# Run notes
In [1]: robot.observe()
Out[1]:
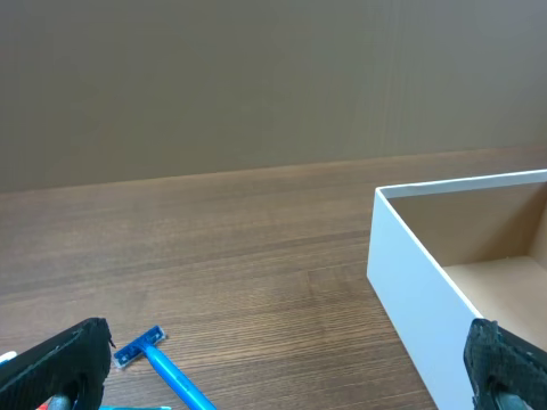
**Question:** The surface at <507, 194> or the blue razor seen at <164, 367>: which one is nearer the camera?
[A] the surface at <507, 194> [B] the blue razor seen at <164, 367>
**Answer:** B

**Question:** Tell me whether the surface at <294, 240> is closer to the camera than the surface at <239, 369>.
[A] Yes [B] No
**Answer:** B

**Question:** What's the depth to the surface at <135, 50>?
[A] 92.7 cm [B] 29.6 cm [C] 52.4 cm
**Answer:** C

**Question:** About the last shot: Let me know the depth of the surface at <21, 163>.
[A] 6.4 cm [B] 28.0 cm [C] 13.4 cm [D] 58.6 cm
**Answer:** D

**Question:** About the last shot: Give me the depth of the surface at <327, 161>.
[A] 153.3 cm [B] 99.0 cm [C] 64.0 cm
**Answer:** C

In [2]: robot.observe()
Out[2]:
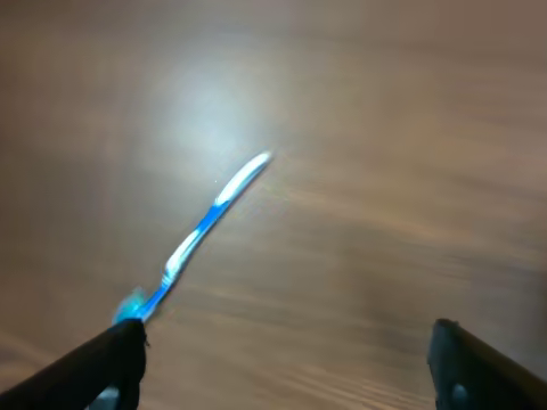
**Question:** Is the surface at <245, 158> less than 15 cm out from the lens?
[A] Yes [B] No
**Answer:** B

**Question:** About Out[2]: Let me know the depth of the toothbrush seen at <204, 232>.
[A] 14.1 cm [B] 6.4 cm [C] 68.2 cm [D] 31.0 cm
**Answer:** D

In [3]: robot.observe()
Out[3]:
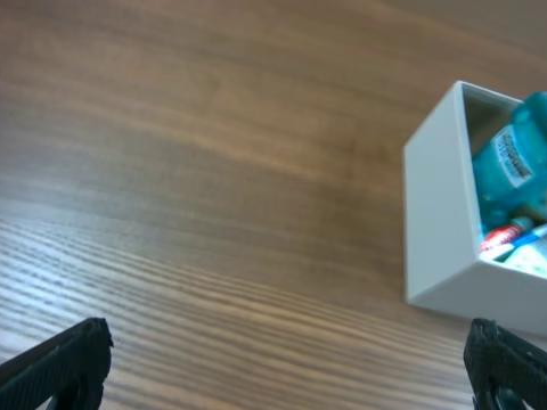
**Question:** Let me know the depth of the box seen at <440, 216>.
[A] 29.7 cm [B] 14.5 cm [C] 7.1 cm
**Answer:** A

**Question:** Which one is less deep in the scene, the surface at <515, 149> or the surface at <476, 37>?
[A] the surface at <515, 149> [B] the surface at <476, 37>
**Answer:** A

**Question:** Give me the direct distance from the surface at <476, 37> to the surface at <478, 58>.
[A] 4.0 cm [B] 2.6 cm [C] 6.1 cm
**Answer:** C

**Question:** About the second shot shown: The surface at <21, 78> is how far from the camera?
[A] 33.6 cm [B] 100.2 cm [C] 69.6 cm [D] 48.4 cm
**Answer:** A

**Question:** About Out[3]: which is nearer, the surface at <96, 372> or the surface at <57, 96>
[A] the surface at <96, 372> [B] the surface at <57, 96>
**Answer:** A

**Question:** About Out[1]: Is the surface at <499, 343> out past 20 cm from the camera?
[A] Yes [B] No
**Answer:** B

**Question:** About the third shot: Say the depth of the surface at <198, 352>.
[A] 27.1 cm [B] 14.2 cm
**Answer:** A

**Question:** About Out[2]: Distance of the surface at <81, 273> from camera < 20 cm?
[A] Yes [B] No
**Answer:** B

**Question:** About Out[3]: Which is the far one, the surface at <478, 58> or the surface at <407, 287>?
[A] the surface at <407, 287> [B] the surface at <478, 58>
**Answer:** B

